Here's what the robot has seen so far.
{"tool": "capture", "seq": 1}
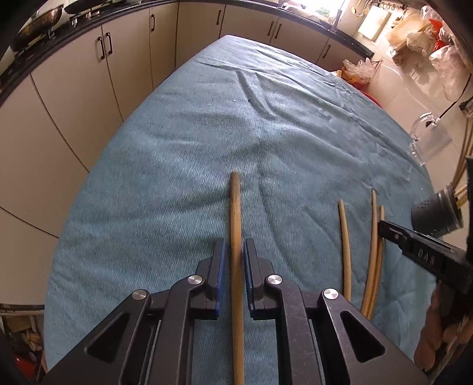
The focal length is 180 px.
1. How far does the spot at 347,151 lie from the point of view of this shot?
Approximately 20.8 cm.
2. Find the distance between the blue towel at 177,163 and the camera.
Approximately 14.6 cm.
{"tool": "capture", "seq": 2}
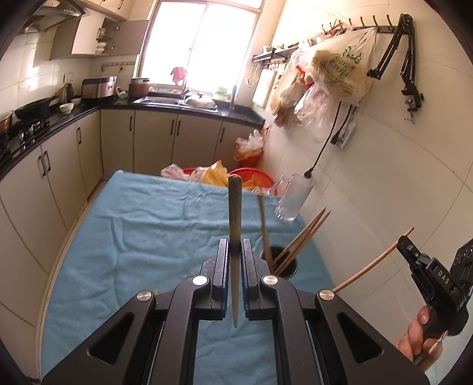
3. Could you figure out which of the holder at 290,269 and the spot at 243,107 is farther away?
The spot at 243,107 is the more distant one.
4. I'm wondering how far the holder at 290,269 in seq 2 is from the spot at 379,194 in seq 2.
Around 37.9 cm.
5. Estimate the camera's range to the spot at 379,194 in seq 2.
About 43.1 cm.
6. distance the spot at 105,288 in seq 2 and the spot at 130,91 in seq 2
The distance is about 179.6 cm.
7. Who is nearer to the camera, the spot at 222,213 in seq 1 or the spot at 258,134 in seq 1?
That's the spot at 222,213 in seq 1.
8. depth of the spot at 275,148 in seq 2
About 118.2 cm from the camera.
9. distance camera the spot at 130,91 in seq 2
Somewhere near 134.4 cm.
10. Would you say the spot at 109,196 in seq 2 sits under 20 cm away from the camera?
no
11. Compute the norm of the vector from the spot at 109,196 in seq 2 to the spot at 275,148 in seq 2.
About 103.1 cm apart.
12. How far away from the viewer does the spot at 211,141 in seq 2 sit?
146.9 cm, roughly.
